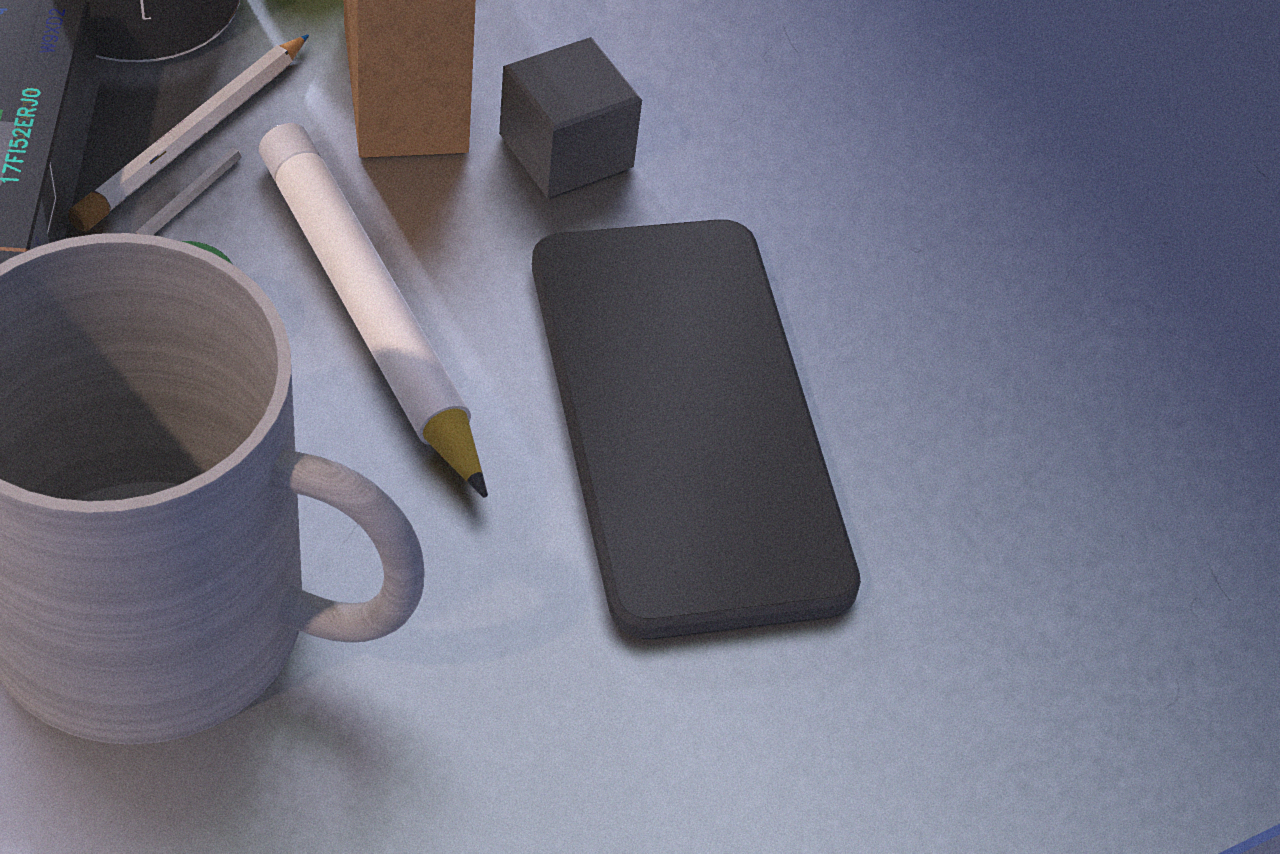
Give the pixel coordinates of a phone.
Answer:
(690, 430)

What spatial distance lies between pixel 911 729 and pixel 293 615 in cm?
16.5

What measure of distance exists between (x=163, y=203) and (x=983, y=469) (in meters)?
0.26

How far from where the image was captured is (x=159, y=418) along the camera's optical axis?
0.59 metres

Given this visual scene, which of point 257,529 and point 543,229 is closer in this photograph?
point 257,529

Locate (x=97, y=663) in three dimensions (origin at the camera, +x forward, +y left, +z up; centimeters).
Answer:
(53.6, 13.1, -5.7)

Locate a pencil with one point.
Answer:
[182, 136]

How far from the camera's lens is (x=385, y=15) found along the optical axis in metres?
0.66

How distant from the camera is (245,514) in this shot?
0.52 metres

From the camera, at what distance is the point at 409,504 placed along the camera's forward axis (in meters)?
0.62

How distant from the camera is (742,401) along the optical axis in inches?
25.32

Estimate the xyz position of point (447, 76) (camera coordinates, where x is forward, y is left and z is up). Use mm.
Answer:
(678, 59, 107)

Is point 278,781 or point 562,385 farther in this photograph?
point 562,385

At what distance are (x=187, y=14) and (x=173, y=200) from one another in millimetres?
68

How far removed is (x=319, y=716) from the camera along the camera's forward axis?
57.6 centimetres

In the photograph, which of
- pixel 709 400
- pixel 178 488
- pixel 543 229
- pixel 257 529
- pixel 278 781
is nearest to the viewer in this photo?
pixel 178 488

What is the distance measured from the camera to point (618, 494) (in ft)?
2.03

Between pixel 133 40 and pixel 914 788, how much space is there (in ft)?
1.12

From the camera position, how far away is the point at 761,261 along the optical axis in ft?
2.23
